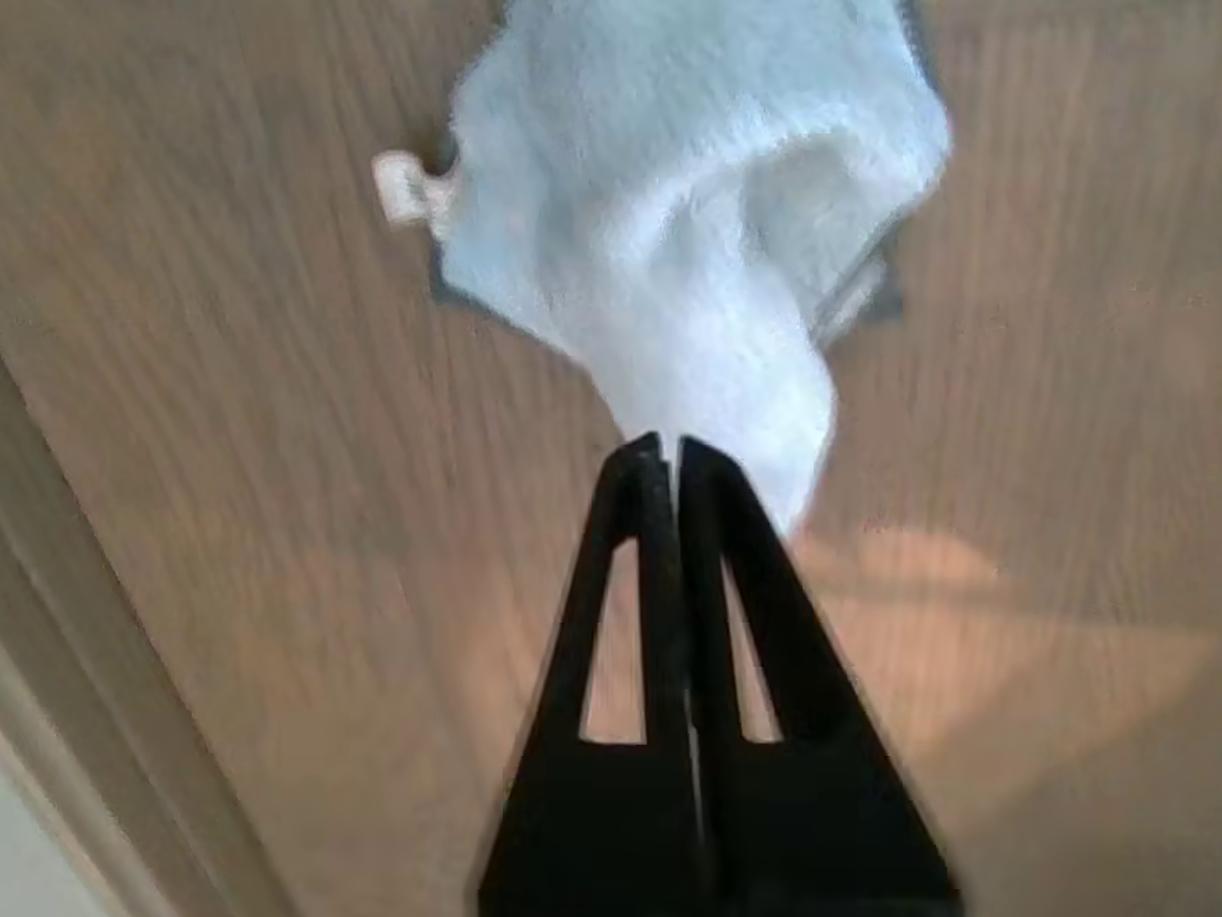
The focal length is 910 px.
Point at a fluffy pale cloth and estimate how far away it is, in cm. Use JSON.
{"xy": [706, 136], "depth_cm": 16.7}
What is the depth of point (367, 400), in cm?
29.5
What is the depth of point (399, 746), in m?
0.395
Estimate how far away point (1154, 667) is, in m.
0.335
